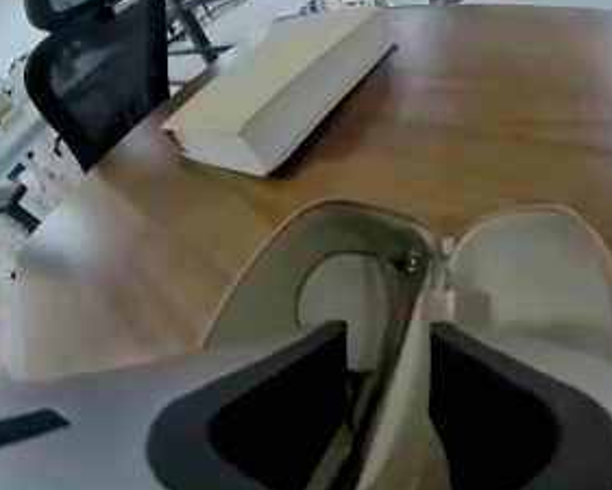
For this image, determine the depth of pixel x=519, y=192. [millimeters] 158 millimetres
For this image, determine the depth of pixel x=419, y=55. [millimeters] 271 millimetres
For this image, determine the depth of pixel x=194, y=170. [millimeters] 325 millimetres
